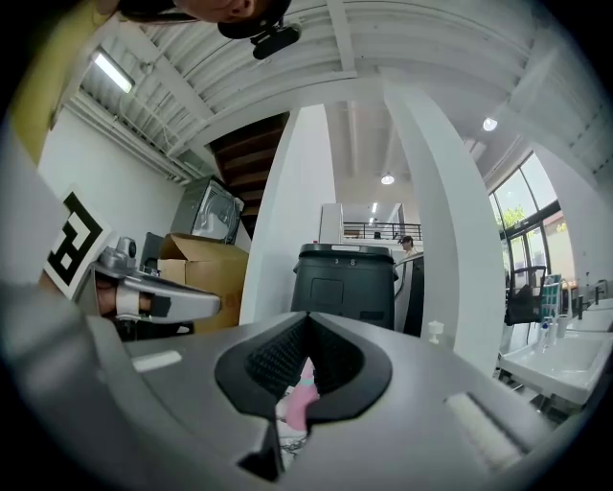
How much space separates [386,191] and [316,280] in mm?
6261

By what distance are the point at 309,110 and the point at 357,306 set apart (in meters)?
1.91

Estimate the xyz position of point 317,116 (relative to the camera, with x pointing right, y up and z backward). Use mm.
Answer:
(132, 1734, -1620)

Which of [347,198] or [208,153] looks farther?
[347,198]

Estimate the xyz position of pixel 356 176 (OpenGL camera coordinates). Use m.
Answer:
(2.138, 2.873, -5.846)

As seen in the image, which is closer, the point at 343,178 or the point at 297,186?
the point at 297,186

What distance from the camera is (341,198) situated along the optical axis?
595.1cm

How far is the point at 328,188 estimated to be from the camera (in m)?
2.47

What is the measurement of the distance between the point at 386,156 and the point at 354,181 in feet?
5.43

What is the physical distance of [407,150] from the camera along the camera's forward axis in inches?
24.74

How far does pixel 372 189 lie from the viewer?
564.4 cm

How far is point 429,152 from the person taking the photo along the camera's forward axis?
40.7cm

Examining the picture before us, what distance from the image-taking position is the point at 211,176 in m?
1.23

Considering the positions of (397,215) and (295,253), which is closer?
(295,253)

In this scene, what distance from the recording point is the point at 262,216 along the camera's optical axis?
2.634 feet

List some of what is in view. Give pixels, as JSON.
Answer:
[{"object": "spray bottle", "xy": [301, 400]}]

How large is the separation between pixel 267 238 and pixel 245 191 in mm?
1820

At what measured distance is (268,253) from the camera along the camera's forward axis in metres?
0.78
